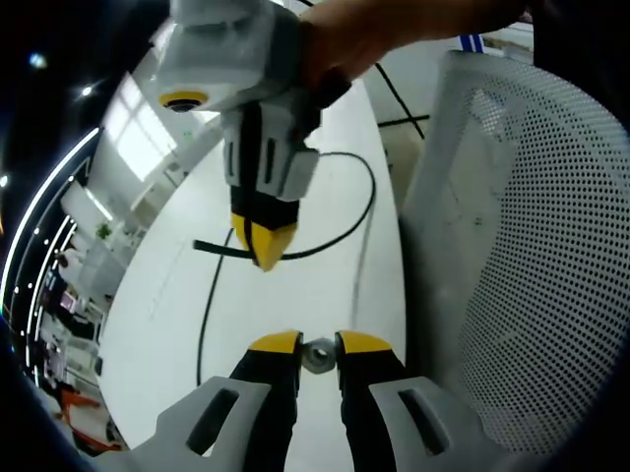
From the camera's viewpoint, the closer of the surface at (x=398, y=382) and the gland near (x=317, y=357) is the surface at (x=398, y=382).
From the camera's viewpoint, the closer of the surface at (x=314, y=77) and the surface at (x=208, y=377) is the surface at (x=314, y=77).
From the camera's viewpoint, the closer of the surface at (x=415, y=243) and the surface at (x=418, y=110) is the surface at (x=415, y=243).
From the camera's viewpoint, the closer of the surface at (x=177, y=201) and the surface at (x=226, y=88) is the surface at (x=226, y=88).
The straight-line distance between the surface at (x=208, y=377) and the surface at (x=314, y=77) is 0.38 m.
